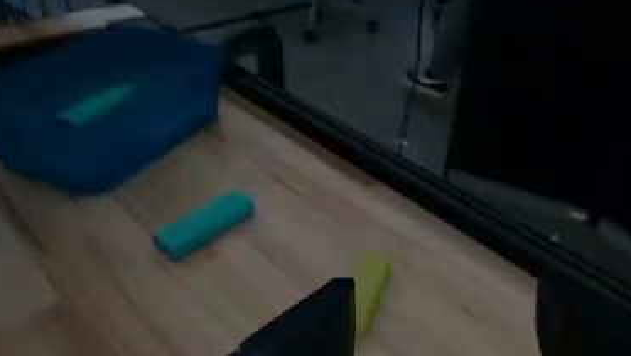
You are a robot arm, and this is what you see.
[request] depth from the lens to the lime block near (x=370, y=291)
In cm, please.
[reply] approx. 36.0cm
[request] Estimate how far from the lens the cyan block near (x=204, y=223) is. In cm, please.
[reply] approx. 41.7cm
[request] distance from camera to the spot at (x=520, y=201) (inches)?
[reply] approx. 71.8in
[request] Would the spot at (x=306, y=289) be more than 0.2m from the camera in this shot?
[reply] yes
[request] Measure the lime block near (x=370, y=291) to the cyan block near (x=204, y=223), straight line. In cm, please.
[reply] approx. 13.6cm
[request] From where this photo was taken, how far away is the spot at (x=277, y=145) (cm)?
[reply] approx. 53.3cm
